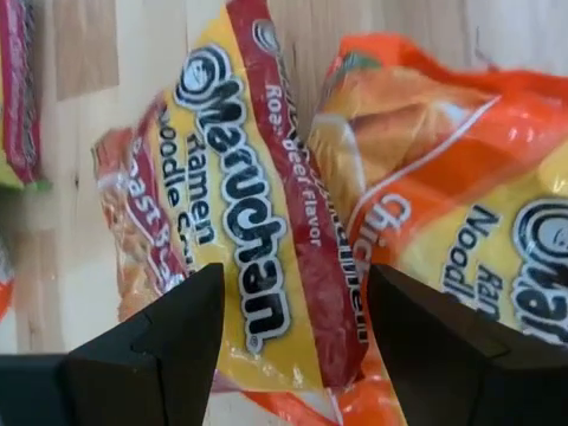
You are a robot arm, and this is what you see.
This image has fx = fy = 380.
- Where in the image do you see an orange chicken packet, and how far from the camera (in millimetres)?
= (483, 202), 107 millimeters
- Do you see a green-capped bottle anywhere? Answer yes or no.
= No
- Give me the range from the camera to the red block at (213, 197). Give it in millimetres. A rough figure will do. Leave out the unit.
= Can't see any red block
